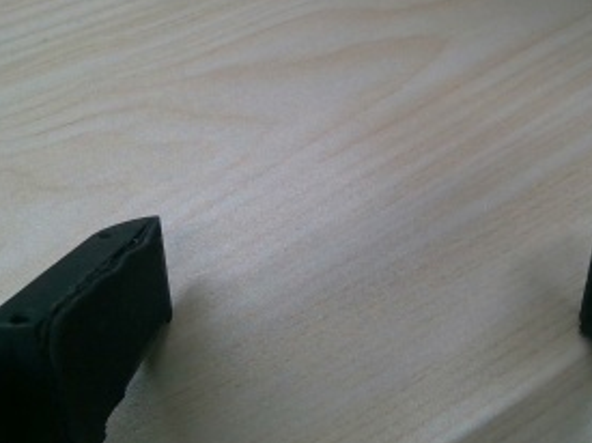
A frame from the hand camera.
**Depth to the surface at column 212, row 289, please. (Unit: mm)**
Looks like 105 mm.

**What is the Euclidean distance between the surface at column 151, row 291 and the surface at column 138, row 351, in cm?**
1 cm

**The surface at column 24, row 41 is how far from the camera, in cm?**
About 14 cm from the camera.

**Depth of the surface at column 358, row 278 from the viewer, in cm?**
I'd estimate 10 cm.

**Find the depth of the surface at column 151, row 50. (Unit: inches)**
That's 5 in.

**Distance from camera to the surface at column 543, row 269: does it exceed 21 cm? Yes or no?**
No

